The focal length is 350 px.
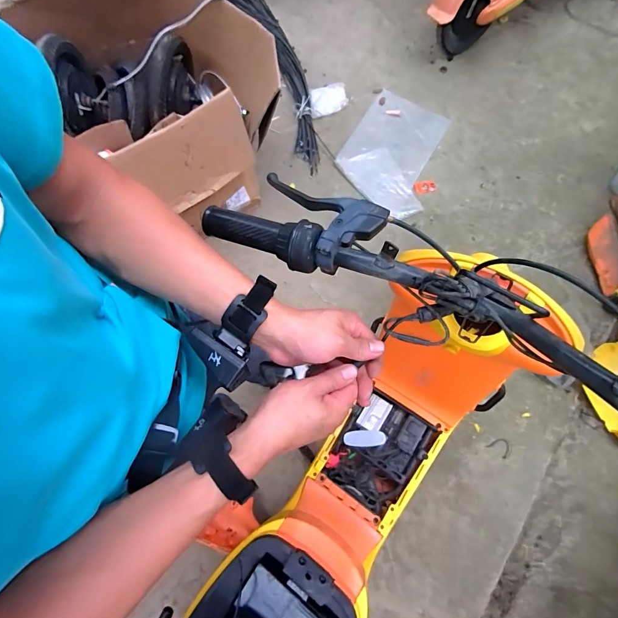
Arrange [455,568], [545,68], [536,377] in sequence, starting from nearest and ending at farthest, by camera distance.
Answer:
[455,568]
[536,377]
[545,68]

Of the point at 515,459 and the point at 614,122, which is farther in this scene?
the point at 614,122

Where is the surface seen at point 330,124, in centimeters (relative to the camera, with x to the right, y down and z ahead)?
(9.9, -85.1, 160.1)

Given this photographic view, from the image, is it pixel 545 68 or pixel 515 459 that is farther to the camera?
pixel 545 68

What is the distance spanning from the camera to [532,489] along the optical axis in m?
1.181

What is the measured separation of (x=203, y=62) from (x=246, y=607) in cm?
170.6

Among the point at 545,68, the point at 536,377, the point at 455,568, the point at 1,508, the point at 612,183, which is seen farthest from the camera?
the point at 545,68

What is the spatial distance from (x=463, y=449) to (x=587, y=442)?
437mm

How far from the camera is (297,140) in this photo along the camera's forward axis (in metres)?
1.590

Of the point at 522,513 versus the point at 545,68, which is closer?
the point at 522,513

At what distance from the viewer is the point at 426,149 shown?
1.600 meters

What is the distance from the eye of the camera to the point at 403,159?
155.9 centimetres

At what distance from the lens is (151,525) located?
285 millimetres

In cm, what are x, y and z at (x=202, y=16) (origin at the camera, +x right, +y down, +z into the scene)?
(-38.4, -105.4, 125.3)

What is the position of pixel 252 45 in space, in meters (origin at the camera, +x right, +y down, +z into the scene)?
(-0.207, -0.971, 1.278)

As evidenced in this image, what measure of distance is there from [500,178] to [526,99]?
20.32 inches

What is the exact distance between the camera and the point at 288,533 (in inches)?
26.18

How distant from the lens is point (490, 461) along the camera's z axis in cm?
120.5

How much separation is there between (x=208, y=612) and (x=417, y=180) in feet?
5.123

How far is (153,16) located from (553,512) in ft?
7.456

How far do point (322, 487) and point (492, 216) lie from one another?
4.252 feet

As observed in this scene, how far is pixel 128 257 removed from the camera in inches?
12.81

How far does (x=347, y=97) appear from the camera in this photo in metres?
1.651
